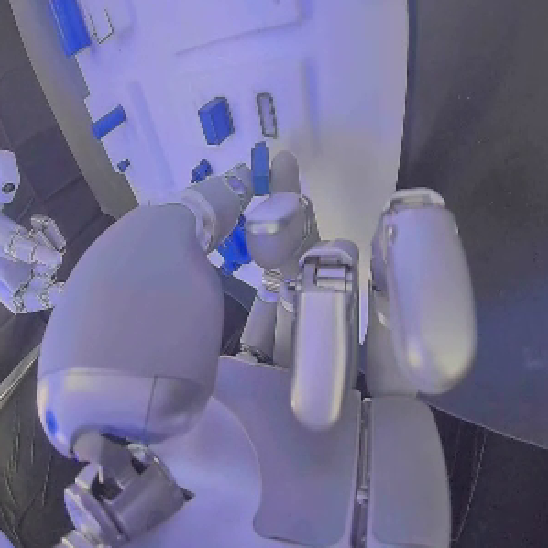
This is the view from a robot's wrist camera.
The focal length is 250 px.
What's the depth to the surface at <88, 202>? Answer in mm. The surface at <88, 202> sits 1065 mm from the camera.
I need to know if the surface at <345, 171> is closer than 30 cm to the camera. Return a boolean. true
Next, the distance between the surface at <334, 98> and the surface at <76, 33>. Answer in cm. The distance of the surface at <334, 98> from the surface at <76, 33> is about 28.5 cm.
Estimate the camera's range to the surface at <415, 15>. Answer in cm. Seen from the camera, the surface at <415, 15> lies at a depth of 7.9 cm.
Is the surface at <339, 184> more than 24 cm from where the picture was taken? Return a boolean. false
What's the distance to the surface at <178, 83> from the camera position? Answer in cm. The estimated depth of the surface at <178, 83> from the camera is 16.2 cm.
